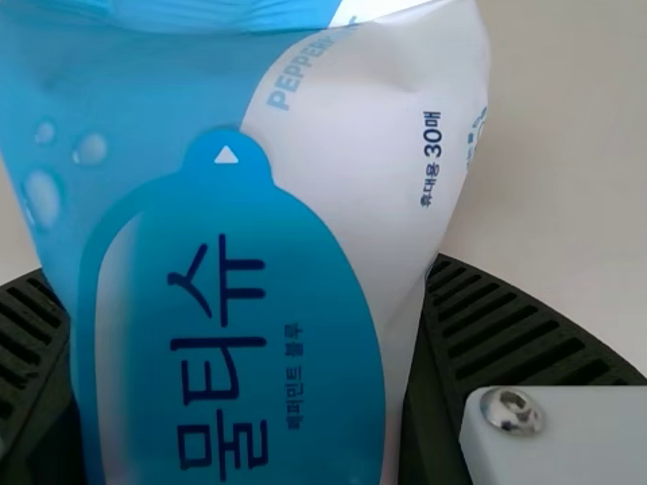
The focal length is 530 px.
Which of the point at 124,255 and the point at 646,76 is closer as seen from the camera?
the point at 124,255

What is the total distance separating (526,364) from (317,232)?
0.038 meters

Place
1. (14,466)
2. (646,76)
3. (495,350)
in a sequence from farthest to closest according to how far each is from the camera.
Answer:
1. (646,76)
2. (495,350)
3. (14,466)

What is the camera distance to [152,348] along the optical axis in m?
0.077

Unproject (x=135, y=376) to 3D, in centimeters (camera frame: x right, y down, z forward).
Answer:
(-2.8, 2.0, 7.7)

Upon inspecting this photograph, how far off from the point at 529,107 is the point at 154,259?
112 mm

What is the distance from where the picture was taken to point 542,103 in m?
0.143

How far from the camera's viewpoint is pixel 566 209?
0.145 meters

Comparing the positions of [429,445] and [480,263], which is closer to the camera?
[429,445]

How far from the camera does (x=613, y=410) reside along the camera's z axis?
0.068 metres

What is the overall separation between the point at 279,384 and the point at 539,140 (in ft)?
0.339

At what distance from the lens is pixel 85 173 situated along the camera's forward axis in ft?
0.240

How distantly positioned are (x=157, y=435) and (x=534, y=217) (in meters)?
0.112

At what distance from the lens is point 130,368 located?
0.077 m

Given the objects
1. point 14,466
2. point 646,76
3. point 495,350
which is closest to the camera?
point 14,466

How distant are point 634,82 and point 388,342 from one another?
111 millimetres

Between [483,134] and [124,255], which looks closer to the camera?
[124,255]

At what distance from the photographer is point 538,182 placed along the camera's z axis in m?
0.145

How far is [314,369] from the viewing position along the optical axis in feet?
0.265

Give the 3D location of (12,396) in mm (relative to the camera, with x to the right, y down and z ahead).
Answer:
(-44, 22, 73)

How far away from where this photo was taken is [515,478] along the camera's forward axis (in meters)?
0.060

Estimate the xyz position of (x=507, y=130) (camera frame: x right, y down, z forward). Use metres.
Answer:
(0.050, -0.031, 0.144)

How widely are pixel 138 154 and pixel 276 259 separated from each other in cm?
2.5
